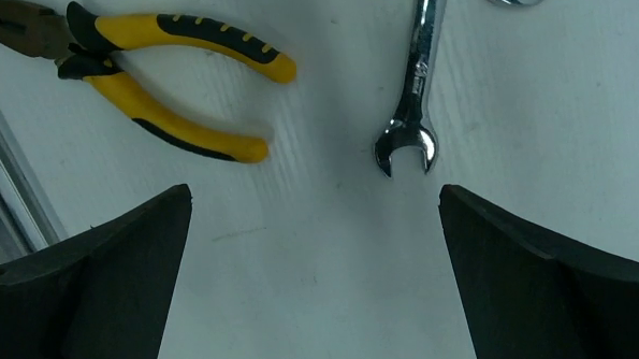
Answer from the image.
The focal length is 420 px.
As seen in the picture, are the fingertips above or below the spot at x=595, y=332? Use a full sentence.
The fingertips appear above the spot at x=595, y=332 in the picture.
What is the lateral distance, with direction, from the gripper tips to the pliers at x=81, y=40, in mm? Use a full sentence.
To line the gripper up with the pliers at x=81, y=40, it needs to move 95 mm left.
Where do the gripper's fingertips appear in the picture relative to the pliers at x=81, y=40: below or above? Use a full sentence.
In the picture, the gripper's fingertips are below the pliers at x=81, y=40.
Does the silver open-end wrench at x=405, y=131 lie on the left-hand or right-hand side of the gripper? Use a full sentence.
To grasp the silver open-end wrench at x=405, y=131, the jaws have to slide right.
